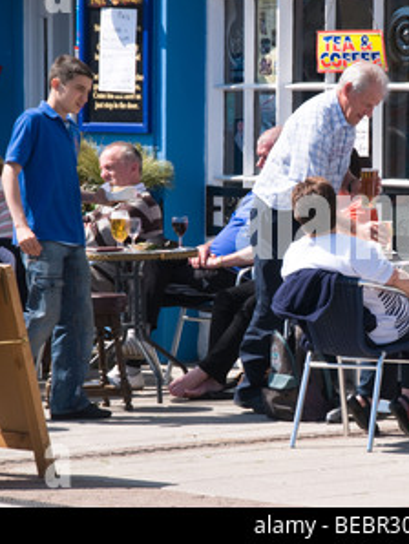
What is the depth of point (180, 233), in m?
19.906
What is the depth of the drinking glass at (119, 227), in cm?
1878.1
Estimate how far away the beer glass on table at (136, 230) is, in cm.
1901.6
